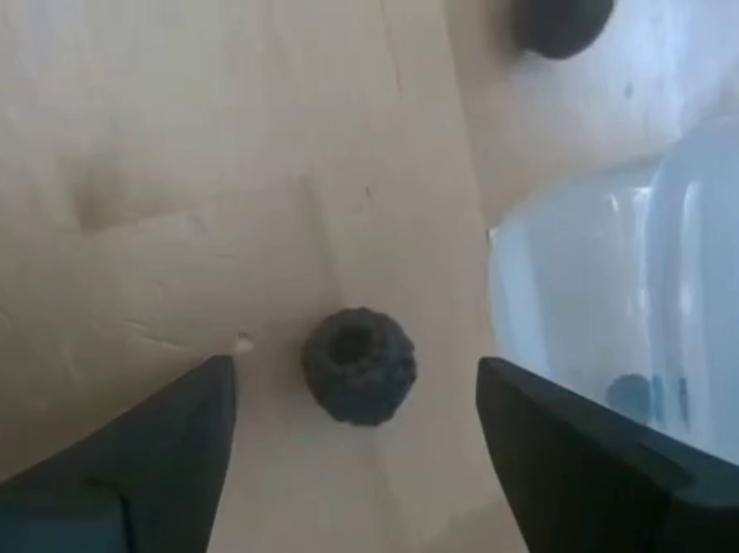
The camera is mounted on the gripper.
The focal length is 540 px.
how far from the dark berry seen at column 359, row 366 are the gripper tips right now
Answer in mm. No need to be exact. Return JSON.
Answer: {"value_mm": 4}
